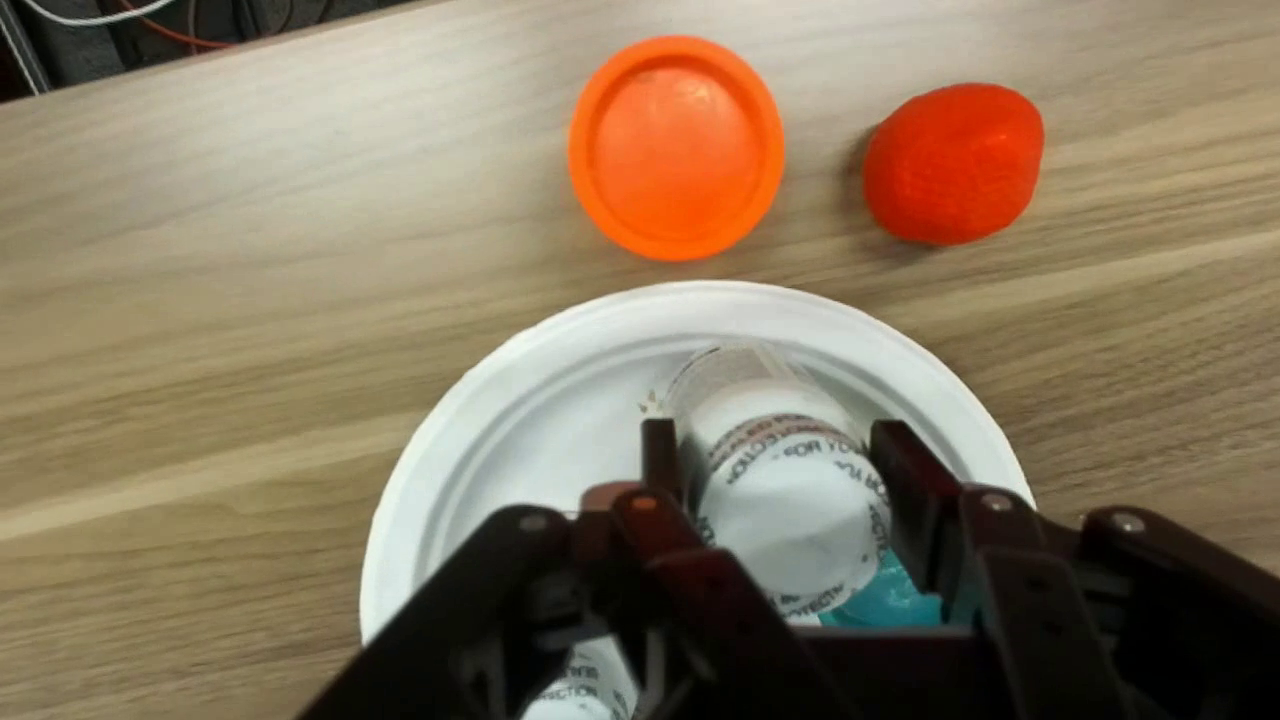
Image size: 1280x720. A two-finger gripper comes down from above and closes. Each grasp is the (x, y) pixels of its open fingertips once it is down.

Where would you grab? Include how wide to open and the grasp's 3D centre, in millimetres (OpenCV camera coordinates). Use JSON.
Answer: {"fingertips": [[926, 51], [937, 278]], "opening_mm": 63, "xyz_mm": [82, -56, 209]}

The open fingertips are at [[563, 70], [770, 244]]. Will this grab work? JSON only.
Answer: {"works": true}

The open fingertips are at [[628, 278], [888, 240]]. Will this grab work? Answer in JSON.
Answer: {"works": false, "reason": "slips"}

